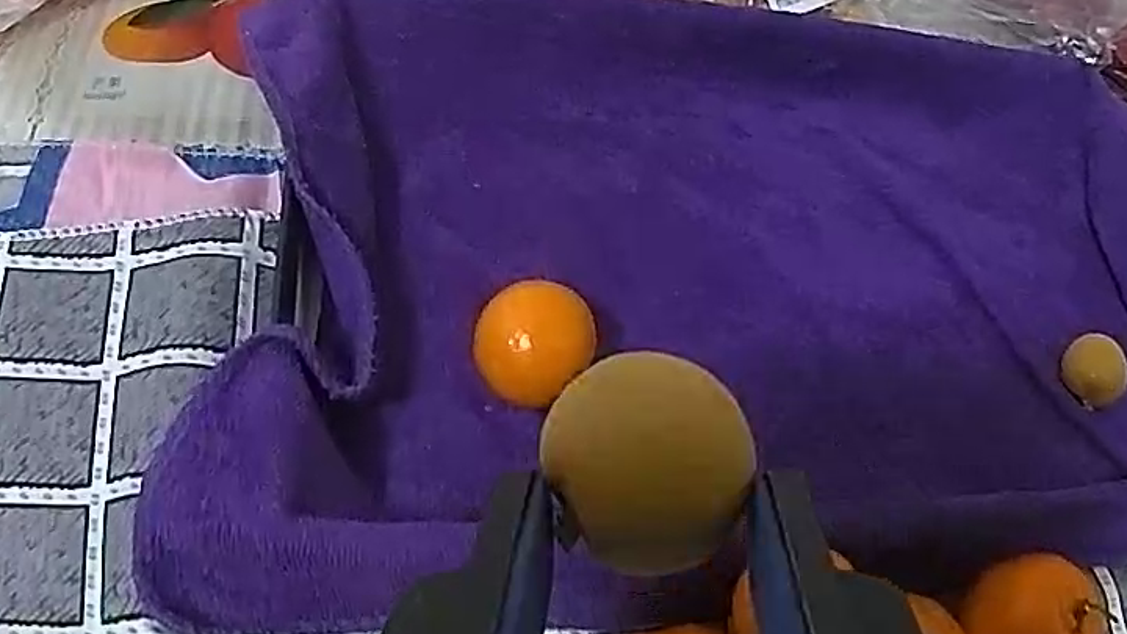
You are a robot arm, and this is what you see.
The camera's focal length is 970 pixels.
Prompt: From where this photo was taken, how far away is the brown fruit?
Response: 4.4 inches

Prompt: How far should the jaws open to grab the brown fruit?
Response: 1.0 inches

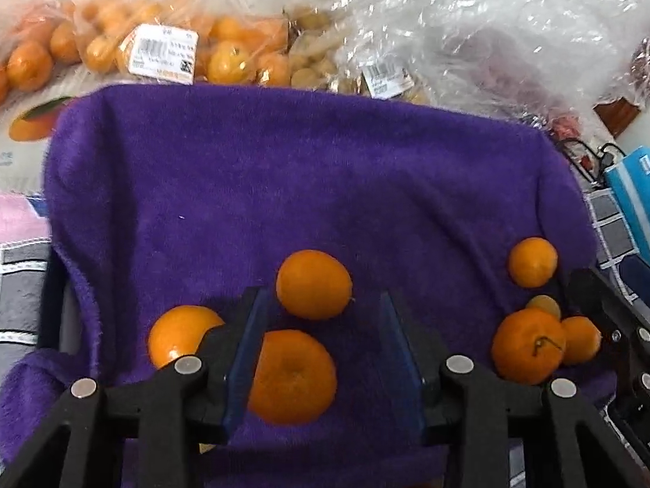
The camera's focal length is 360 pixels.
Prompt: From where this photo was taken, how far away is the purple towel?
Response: 8.3 inches

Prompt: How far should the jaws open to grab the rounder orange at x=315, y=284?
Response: 1.4 inches

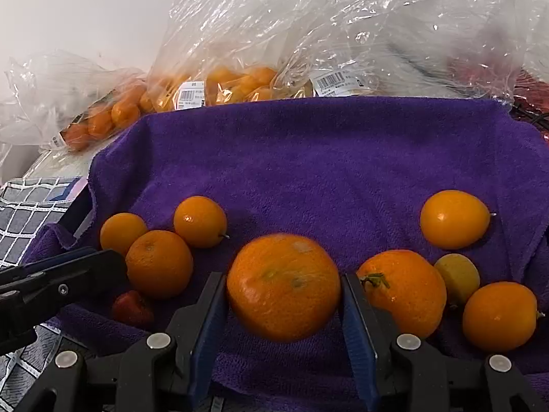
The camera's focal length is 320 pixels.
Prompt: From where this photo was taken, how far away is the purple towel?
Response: 8.8 inches

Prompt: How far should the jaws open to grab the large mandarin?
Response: 1.5 inches

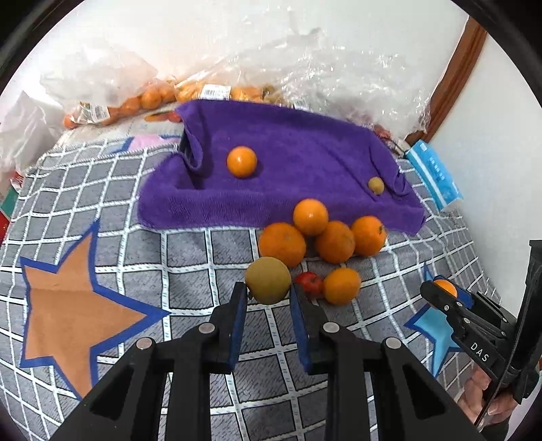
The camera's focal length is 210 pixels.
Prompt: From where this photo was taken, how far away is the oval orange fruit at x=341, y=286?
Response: 6.4 inches

